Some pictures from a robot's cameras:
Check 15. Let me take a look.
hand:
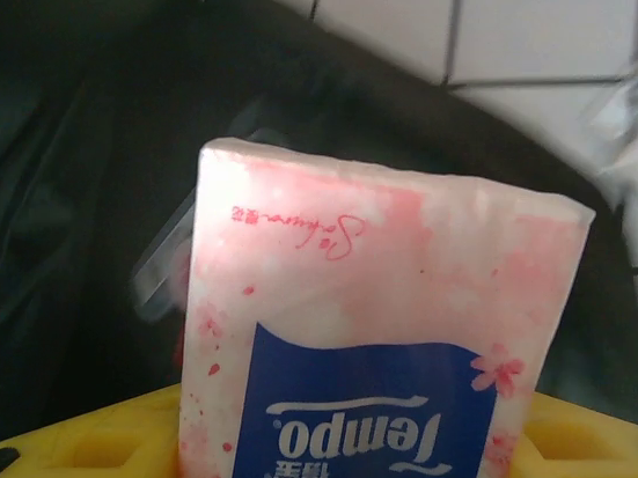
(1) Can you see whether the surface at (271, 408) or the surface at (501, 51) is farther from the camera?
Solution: The surface at (501, 51), I'd say.
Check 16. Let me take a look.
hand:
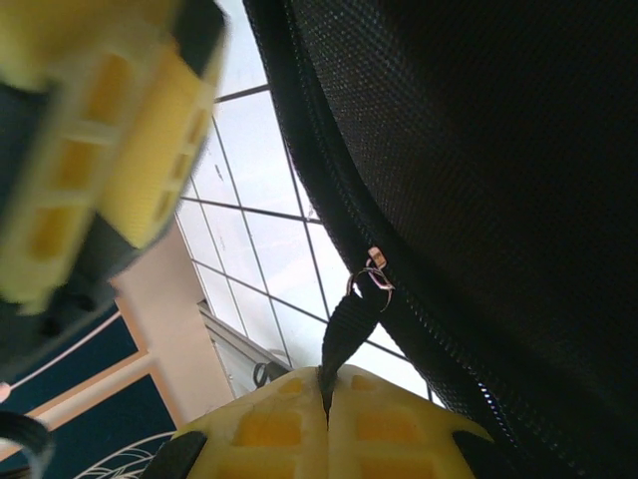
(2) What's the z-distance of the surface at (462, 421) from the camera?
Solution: Close to 0.065 m.
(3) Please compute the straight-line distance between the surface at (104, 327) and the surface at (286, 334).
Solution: I get 0.310 m.
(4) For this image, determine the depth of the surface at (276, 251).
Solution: 0.368 m or so.
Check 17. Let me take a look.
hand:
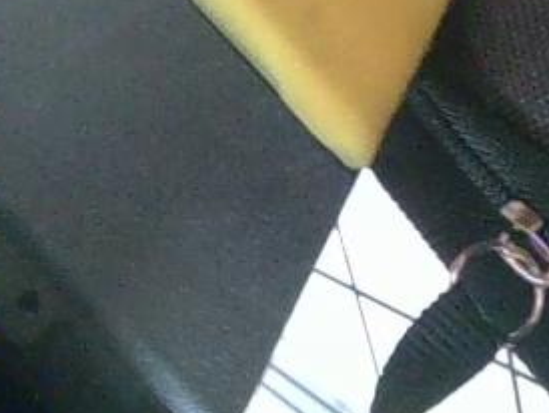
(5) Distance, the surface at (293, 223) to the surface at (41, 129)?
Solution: ~0.029 m
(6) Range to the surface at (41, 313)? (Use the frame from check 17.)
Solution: Somewhere near 0.094 m.
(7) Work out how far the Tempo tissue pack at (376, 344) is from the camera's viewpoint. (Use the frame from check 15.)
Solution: It's about 0.061 m away.
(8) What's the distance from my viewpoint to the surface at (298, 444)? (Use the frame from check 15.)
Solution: Approximately 0.063 m.
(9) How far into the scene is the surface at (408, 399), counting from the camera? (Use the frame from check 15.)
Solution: Maybe 0.061 m.
